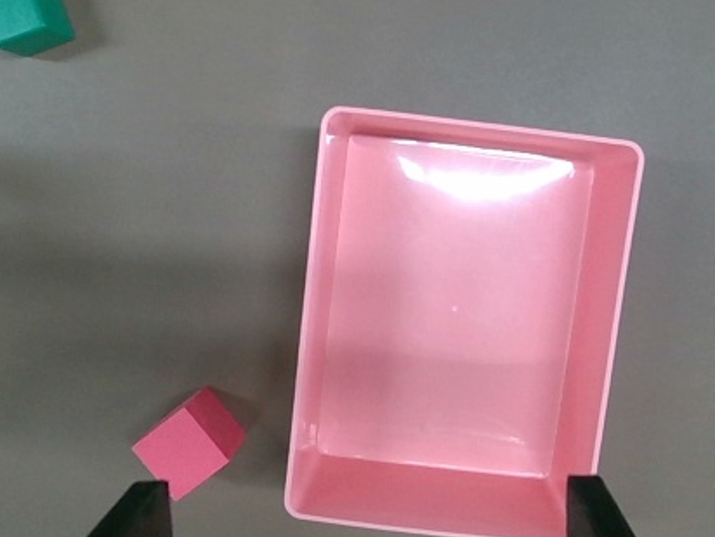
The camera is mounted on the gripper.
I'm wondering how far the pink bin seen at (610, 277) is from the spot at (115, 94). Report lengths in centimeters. 45.2
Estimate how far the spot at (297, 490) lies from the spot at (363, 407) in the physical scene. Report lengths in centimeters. 10.2
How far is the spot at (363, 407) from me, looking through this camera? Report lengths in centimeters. 62.3
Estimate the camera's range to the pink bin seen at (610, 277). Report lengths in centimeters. 51.0
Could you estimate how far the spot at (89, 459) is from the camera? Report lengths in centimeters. 65.9
